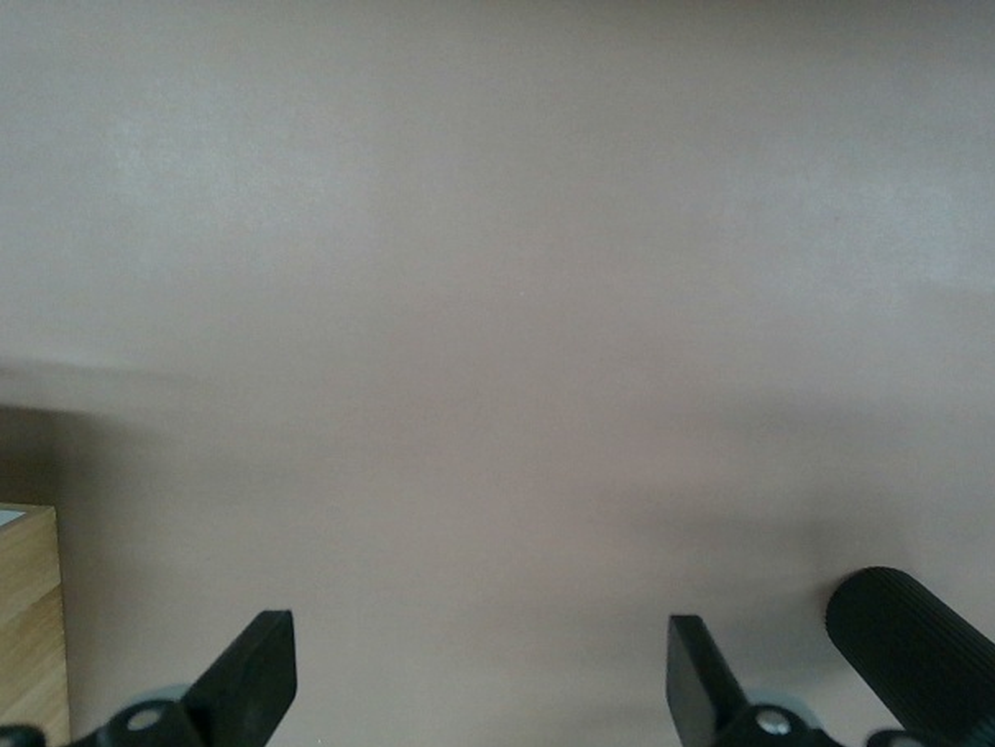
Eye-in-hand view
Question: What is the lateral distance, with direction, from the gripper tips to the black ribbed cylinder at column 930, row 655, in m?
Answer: 0.309 m right

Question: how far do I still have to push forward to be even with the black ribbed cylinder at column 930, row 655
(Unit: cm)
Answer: About 28.0 cm

